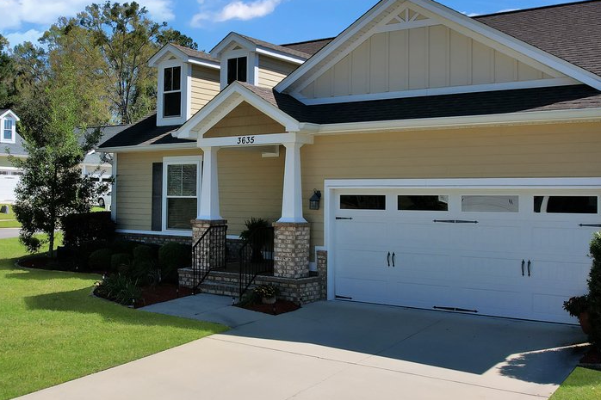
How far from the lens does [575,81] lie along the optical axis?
11318mm

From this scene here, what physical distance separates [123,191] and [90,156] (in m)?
26.3

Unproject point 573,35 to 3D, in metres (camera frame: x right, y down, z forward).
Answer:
(5.48, -3.33, 13.42)

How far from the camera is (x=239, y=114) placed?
44.3 feet

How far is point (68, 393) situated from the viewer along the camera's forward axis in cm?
705

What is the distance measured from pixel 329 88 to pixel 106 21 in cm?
3596

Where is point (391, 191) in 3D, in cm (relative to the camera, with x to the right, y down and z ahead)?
(170, -17, 1230)

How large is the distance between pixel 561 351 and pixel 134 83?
135 feet

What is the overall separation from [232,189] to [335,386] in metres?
8.44

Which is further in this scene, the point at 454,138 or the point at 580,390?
the point at 454,138

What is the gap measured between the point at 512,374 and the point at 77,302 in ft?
25.7

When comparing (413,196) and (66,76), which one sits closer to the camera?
(413,196)

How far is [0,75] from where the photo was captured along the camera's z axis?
60607mm

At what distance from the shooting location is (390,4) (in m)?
12.8

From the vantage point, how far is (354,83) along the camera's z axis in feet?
44.4

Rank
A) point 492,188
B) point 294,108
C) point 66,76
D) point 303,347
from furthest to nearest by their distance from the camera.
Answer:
point 66,76 > point 294,108 > point 492,188 > point 303,347

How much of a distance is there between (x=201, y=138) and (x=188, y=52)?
4.03 m

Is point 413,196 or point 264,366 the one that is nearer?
point 264,366

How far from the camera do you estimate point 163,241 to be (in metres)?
17.0

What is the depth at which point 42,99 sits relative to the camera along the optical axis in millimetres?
44507

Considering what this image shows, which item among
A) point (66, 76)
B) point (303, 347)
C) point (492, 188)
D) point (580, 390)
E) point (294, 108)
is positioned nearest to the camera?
point (580, 390)

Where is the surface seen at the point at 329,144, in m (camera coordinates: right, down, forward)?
(0.56, -1.12, 12.92)

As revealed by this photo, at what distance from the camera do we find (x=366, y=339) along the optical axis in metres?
9.85
